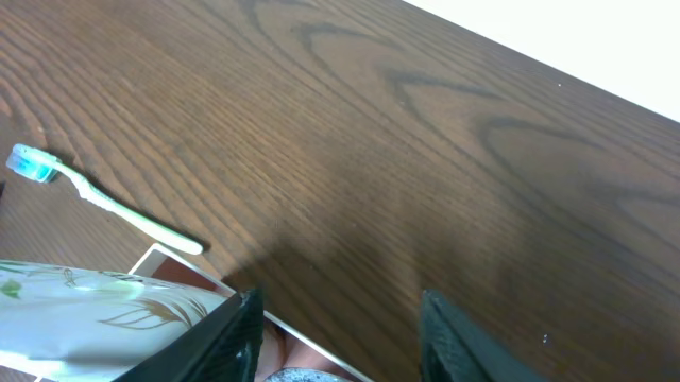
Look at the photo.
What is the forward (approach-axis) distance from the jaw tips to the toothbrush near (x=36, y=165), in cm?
Only counting the approach direction, the toothbrush near (x=36, y=165) is forward of the fingertip plane by 19.1 centimetres.
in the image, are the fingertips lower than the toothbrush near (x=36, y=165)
Yes.
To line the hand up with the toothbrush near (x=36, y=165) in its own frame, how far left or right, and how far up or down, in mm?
Aligning the claw with the toothbrush near (x=36, y=165) in the gripper's frame takes 250 millimetres left and 28 millimetres down.
